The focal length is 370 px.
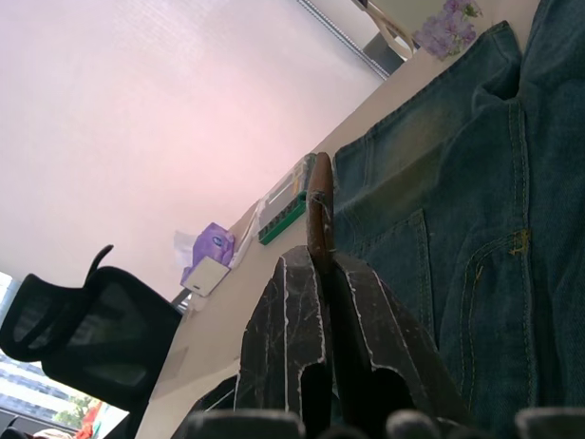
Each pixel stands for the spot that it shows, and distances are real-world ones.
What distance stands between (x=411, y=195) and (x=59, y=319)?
1049mm

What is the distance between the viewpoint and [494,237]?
0.807ft

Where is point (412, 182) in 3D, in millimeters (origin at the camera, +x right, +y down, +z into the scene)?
(114, -35, 353)

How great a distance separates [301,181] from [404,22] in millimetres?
273

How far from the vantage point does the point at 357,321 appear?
0.066 metres

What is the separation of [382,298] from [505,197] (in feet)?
0.741

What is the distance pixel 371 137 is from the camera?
0.495m

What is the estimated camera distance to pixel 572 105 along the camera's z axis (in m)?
0.241

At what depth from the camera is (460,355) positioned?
22.2 centimetres

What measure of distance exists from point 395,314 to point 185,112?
3.051 ft

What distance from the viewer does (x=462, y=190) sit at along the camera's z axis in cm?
29.2

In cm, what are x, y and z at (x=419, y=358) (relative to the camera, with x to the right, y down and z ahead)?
(2.1, 2.3, 6.0)

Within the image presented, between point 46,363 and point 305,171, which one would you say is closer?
point 305,171

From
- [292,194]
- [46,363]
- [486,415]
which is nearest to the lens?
[486,415]

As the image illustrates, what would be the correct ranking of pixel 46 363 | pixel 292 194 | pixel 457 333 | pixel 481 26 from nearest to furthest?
pixel 457 333 < pixel 481 26 < pixel 292 194 < pixel 46 363

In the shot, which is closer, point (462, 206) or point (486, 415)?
point (486, 415)

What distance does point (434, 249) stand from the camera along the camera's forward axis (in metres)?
0.292

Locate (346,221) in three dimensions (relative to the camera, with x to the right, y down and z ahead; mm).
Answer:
(60, 3, 415)

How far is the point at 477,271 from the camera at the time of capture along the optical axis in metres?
0.244

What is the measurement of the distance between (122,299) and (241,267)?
0.472 m

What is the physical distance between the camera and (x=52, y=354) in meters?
1.067

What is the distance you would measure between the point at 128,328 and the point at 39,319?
23.6 cm

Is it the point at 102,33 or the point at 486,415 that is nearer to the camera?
the point at 486,415
